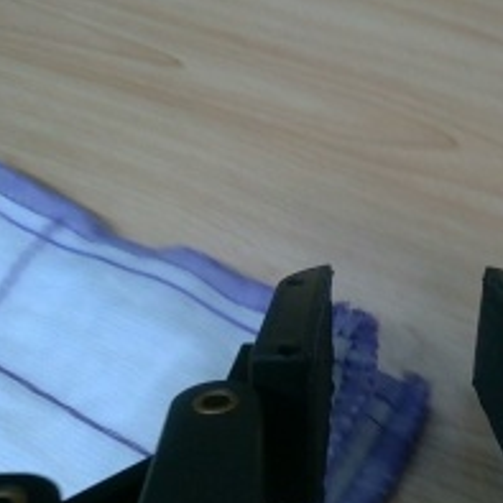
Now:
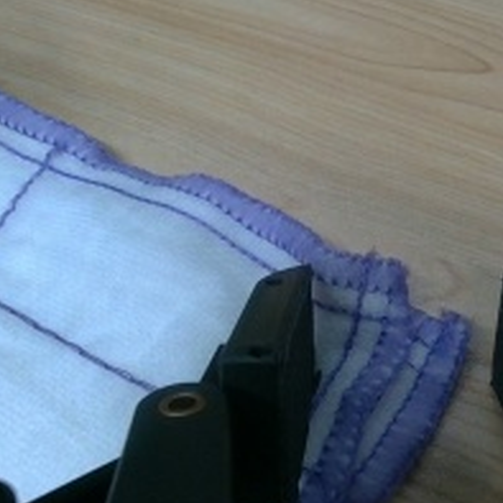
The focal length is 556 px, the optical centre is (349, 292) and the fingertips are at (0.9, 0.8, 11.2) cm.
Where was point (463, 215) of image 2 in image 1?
[428, 284]
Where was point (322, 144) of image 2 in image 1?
[302, 217]
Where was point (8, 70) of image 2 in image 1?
[19, 146]
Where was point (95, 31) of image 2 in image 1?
[98, 111]
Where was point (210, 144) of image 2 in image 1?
[200, 216]
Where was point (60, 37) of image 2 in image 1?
[66, 115]
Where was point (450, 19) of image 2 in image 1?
[421, 98]
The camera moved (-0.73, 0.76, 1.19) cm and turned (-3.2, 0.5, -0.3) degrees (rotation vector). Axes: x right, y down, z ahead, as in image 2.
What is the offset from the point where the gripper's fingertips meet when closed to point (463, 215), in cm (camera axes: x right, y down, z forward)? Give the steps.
Match in image 1: (428, 284)
Lens distortion: small
Corrected for the turn = (428, 284) rotated by (3.2, -0.5, 0.3) degrees = (423, 253)
Disparity in x = 423 - 463 = -40 px
Pixels from centre = 423 - 349 = 74 px
Depth = (focal length * move right - pixels from centre * move ahead) / disparity = (556 * (-0.73) - 74 * 1.19) / (-40) = (-405.88 - 88.06) / (-40) = -493.94 / (-40) = 12.3 cm
Right of the camera = (x - centre x) * depth / focal length = (463 - 349) * 12.3 / 556 = 2.5 cm
Down from the camera = (y - centre y) * depth / focal length = (215 - 292) * 12.3 / 556 = -1.7 cm
From the fingertips = (right, down, depth) - fingertips = (2.5, -1.7, 12.3) - (0.9, 0.8, 11.2) = (1.6, -2.5, 1.1) cm
Between the fingers? no
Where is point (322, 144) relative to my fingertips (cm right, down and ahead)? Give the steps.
Match in image 1: (302, 217)
Lens distortion: small
Corrected for the turn = (302, 217) rotated by (3.2, -0.5, 0.3) degrees = (297, 185)
Disparity in y = 185 - 144 = 41 px
Pixels from centre = 185 - 292 = -107 px
Depth = (focal length * move down - pixels from centre * move ahead) / disparity = (556 * 0.76 - (-107) * 1.19) / 41 = (422.56 - (-127.33)) / 41 = 549.89 / 41 = 13.4 cm
Right of the camera = (x - centre x) * depth / focal length = (322 - 349) * 13.4 / 556 = -0.7 cm
Down from the camera = (y - centre y) * depth / focal length = (144 - 292) * 13.4 / 556 = -3.6 cm
From the fingertips = (right, down, depth) - fingertips = (-0.7, -3.6, 13.4) - (0.9, 0.8, 11.2) = (-1.6, -4.4, 2.2) cm
Between the fingers? no
